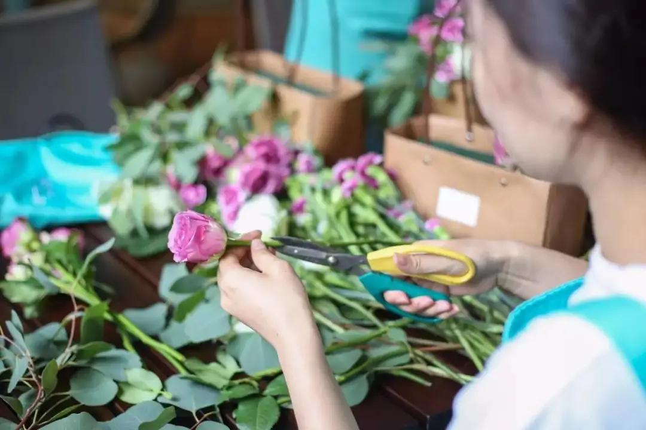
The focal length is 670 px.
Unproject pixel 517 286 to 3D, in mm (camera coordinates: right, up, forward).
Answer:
(215, -80, 739)

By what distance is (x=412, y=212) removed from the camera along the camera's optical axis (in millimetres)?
958

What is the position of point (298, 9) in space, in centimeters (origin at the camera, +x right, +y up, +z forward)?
(-5, 44, 143)

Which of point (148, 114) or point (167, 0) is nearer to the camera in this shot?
point (148, 114)

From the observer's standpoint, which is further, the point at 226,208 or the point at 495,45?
the point at 226,208

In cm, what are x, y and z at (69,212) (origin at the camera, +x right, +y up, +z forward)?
(-40, 0, 106)

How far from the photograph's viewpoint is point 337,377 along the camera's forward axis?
677 millimetres

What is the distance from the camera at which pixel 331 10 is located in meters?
1.29

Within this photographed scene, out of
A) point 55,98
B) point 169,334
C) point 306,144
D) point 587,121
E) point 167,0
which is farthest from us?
point 167,0

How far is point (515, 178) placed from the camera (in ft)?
2.80

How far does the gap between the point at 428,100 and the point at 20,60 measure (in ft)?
3.28

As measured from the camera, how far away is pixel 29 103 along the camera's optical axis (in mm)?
1508

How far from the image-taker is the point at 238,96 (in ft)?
3.90

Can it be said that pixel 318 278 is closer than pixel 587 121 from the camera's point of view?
No

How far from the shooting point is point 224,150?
1.06m

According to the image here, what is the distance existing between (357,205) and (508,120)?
0.46 m

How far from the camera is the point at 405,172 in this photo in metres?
1.00

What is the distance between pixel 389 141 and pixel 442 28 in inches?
9.5

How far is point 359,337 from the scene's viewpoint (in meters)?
0.72

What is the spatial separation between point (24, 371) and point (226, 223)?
0.39m

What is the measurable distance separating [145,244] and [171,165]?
153mm

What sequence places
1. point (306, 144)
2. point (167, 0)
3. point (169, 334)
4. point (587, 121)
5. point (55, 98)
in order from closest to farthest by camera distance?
point (587, 121) < point (169, 334) < point (306, 144) < point (55, 98) < point (167, 0)

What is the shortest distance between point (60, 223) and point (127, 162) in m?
0.14
